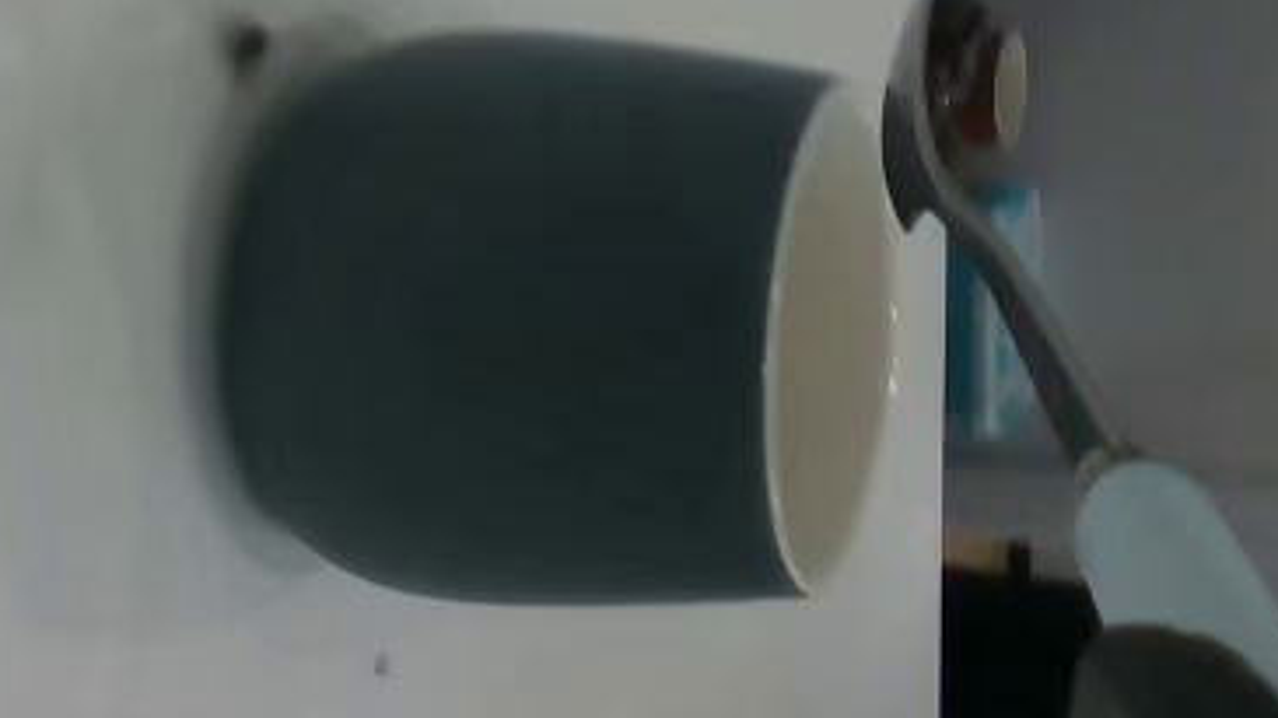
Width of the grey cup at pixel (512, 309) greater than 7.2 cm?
Yep.
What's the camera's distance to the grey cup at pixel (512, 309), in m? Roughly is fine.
0.31 m.
